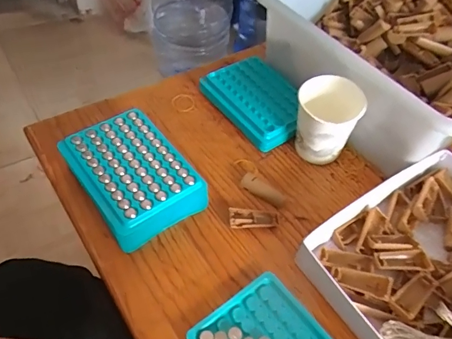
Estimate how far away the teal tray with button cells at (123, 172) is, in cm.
39.7
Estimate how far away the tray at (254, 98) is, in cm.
48.8
